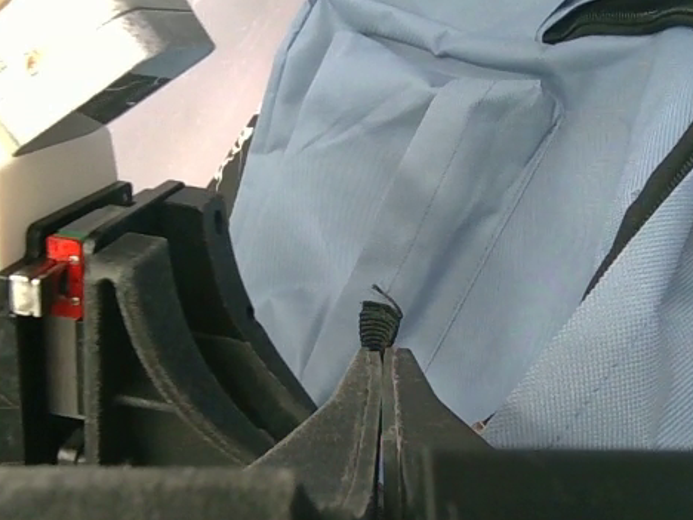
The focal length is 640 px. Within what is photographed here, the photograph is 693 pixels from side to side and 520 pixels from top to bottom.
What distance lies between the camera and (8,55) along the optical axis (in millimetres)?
137

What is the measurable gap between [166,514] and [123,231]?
140 millimetres

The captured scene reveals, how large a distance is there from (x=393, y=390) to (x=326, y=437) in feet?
0.078

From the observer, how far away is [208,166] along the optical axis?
66.1 centimetres

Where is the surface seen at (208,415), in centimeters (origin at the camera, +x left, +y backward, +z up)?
(3.4, -16.0, -3.8)

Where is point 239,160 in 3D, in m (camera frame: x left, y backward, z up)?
(0.100, -0.620, 0.094)

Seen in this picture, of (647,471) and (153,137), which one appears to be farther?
(153,137)

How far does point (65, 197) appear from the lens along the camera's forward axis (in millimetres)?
161

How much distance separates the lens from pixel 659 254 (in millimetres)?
174

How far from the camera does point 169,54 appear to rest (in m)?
0.140

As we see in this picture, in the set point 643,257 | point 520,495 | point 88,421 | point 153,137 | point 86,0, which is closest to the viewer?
point 520,495

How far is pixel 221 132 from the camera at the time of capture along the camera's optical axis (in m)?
0.646

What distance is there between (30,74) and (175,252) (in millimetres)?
62

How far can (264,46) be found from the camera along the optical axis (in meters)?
0.616

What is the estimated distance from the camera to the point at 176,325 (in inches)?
6.28

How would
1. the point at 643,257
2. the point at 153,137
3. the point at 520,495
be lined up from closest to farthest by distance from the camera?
the point at 520,495 → the point at 643,257 → the point at 153,137

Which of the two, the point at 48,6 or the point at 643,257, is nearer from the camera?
the point at 48,6

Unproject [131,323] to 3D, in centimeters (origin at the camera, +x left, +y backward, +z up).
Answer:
(4.8, -14.6, -1.4)

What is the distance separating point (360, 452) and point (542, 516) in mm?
54

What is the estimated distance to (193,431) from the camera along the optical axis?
162 mm

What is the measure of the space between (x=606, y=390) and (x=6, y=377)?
15.0 cm

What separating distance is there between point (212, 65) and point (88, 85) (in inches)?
19.59

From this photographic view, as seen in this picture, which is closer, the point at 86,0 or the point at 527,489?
the point at 527,489
